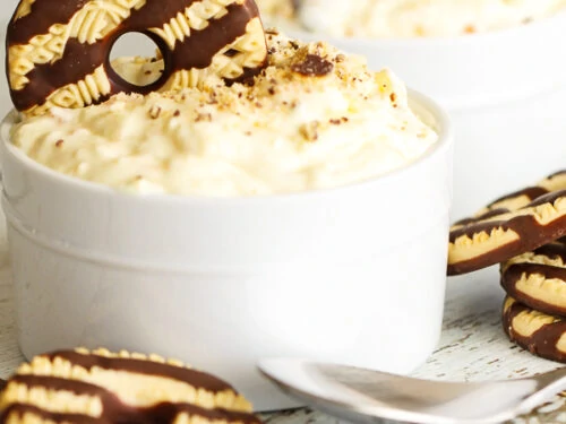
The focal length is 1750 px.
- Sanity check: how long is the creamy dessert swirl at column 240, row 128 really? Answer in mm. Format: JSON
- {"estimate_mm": 84}
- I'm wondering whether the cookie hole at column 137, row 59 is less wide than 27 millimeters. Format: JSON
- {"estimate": true}
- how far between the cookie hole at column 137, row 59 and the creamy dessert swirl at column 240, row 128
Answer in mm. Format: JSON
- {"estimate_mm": 57}
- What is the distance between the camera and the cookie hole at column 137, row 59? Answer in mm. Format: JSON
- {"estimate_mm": 399}
